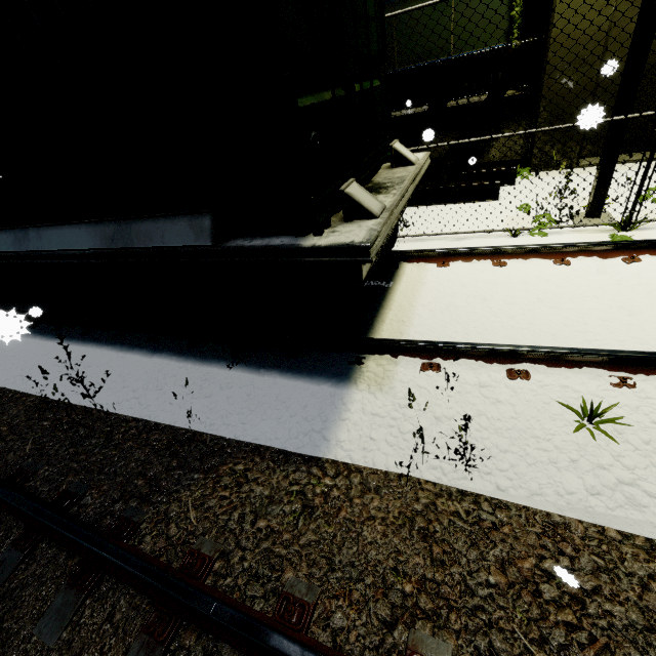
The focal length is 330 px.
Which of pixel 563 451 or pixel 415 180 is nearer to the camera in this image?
pixel 563 451

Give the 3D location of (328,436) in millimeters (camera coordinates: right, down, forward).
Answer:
(4, 925, 2805)

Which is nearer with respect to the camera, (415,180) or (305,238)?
(305,238)

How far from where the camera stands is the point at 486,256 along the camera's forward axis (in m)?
4.51

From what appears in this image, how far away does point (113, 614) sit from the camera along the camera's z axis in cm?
201

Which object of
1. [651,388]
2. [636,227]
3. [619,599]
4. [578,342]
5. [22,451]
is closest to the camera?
[619,599]

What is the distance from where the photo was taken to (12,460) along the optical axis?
3.20m

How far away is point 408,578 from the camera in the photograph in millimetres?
1900

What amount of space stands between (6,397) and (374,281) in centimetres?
506

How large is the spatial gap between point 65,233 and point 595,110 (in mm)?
4969

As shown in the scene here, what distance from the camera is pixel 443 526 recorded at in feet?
7.00

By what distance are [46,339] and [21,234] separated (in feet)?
6.34

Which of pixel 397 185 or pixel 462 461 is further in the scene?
pixel 397 185

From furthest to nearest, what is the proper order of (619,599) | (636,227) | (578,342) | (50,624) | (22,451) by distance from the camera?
(636,227)
(22,451)
(578,342)
(50,624)
(619,599)

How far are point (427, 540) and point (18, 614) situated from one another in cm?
267

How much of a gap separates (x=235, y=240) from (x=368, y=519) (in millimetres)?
2365

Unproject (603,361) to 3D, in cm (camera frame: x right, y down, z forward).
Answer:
(226, 27, 270)

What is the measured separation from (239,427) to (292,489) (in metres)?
0.88

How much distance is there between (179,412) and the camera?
3398 millimetres

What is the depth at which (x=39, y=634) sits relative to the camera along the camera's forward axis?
2.00m

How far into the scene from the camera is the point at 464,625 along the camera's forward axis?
5.53 ft

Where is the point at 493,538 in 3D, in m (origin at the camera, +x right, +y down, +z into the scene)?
(1.03, 1.30, 2.03)

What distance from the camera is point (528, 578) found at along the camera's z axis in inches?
72.0
